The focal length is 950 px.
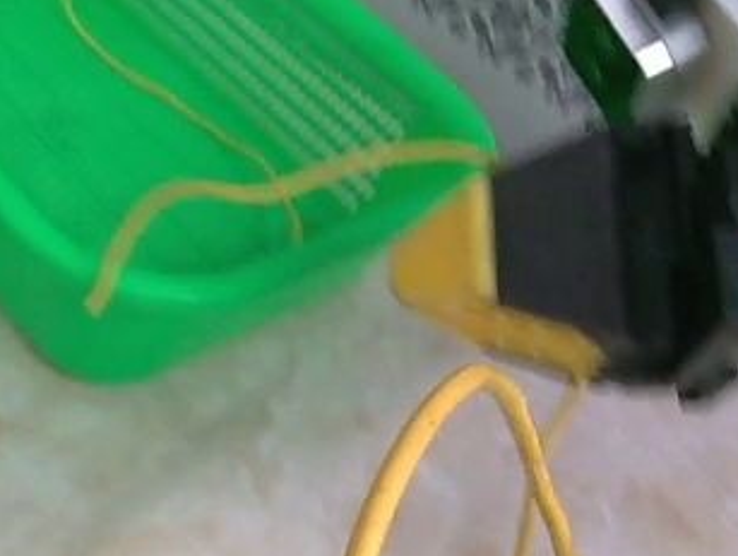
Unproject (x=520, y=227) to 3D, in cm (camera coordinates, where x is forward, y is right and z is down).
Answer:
(24.9, 3.9, -1.2)

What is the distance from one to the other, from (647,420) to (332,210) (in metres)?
0.211

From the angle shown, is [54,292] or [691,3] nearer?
[691,3]

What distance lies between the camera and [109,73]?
0.555 meters

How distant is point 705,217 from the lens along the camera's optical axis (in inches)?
9.29

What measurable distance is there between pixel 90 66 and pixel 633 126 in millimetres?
383

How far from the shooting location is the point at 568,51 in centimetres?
31.1

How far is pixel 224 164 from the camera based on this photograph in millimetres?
534

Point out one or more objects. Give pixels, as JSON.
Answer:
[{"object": "yellow cable", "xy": [366, 528]}, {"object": "separate yellow strand", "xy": [203, 193]}]

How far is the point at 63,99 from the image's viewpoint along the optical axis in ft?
1.711

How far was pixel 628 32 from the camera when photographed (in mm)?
279

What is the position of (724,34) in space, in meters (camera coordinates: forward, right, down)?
(0.269, 0.096, -0.065)

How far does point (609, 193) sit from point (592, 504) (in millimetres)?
258

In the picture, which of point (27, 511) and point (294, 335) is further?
point (294, 335)

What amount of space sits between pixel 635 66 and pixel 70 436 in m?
0.249

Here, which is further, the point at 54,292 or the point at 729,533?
the point at 729,533

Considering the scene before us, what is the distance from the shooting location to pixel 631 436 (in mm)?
513

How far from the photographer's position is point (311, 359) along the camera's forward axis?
18.07 inches
